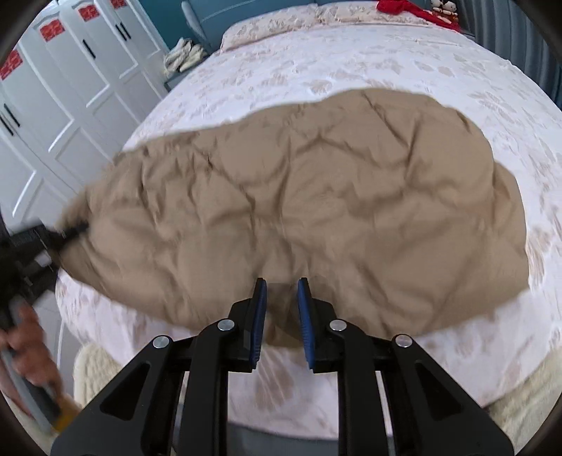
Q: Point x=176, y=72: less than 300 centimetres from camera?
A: yes
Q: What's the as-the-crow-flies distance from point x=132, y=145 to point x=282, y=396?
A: 746 millimetres
